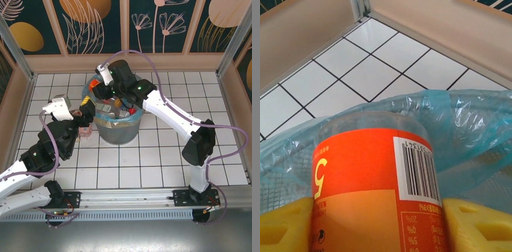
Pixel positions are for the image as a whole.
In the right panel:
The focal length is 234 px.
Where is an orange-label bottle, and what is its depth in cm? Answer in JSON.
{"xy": [375, 193], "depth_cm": 7.7}
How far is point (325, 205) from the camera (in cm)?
8.0
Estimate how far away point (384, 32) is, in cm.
58.8
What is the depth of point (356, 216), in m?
0.074
